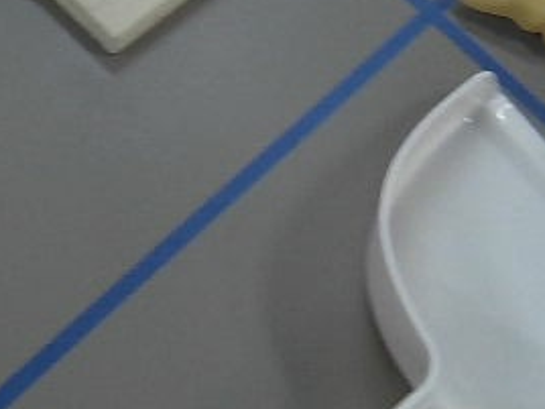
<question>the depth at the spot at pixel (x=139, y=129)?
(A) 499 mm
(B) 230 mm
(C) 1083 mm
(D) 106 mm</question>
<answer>(A) 499 mm</answer>
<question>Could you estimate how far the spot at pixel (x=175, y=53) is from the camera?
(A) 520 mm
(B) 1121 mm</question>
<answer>(A) 520 mm</answer>
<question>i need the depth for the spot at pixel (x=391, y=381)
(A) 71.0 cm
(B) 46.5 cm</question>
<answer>(B) 46.5 cm</answer>
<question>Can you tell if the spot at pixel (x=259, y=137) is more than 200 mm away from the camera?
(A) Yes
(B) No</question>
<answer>(A) Yes</answer>
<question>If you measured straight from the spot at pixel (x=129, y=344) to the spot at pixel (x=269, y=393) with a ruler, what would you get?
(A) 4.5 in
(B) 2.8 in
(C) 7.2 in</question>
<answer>(B) 2.8 in</answer>
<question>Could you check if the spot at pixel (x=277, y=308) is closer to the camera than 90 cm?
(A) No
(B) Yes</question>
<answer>(B) Yes</answer>
